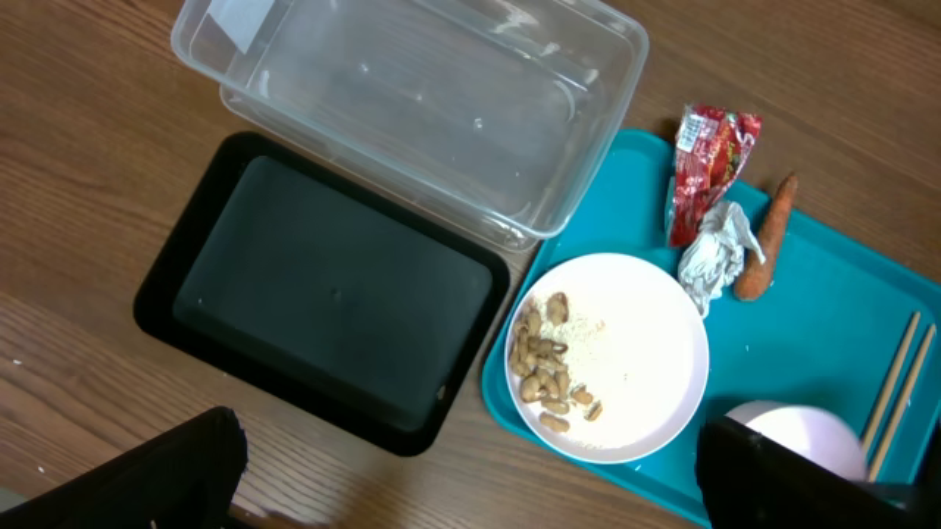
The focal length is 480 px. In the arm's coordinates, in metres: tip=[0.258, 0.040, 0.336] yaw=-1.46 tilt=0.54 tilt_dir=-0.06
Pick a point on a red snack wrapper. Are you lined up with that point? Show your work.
Red snack wrapper: pixel (716, 134)
Spot straight below the gripper: (433, 330)
Gap right in the picture ≈ 0.249 m
Gap up in the picture ≈ 0.177 m
Picture right, in the arm's axes = (cos(yaw), sin(yaw)) = (cos(-1.46), sin(-1.46)) = (0.111, -0.994)
Picture up, in the arm's axes = (-sin(yaw), cos(yaw)) = (0.994, 0.111)
Move = gap right × picture right + gap up × picture up = 0.249 × (0.111, -0.994) + 0.177 × (0.994, 0.111) = (0.204, -0.228) m
New position = tip + move = (0.258, 0.040) + (0.204, -0.228) = (0.462, -0.188) m
Distance to move = √(0.204² + (-0.228)²) = 0.306 m
Lined up (within 0.02 m)? 0.306 ≥ 0.02, so no
